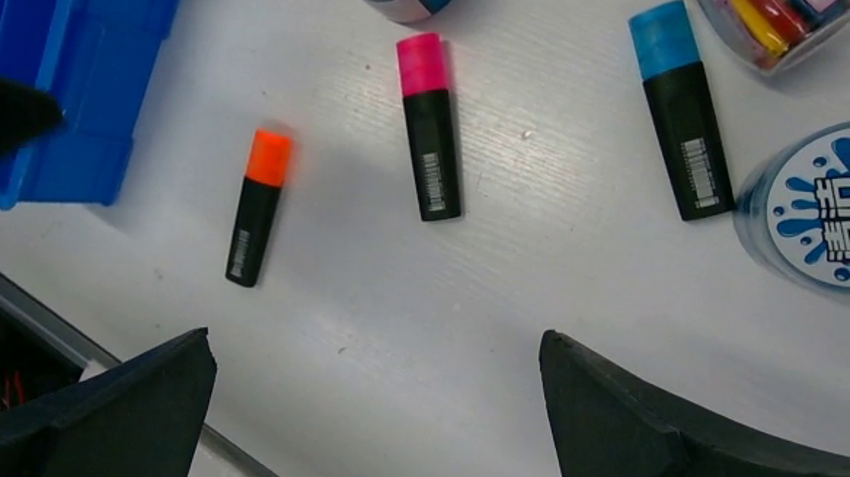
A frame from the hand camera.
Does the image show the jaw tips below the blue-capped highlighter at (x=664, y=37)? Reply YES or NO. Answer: YES.
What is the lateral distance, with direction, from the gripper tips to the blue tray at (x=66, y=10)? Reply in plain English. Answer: Compared with the fingertips, the blue tray at (x=66, y=10) sits off to the side by 19.4 cm to the left.
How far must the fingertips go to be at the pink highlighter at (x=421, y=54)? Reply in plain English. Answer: The distance separating the pink highlighter at (x=421, y=54) from the fingertips is 22.4 cm.
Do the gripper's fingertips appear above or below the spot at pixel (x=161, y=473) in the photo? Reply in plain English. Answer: In the photo, the gripper's fingertips are above the spot at pixel (x=161, y=473).
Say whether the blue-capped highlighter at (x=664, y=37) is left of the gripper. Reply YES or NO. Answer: NO.
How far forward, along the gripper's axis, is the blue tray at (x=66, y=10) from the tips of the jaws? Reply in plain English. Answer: The axial distance from the jaws to the blue tray at (x=66, y=10) is 25.4 cm.
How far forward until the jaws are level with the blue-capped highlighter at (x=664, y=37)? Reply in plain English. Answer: Looking down the gripper's axis, the fingertips are behind the blue-capped highlighter at (x=664, y=37) by 18.1 cm.
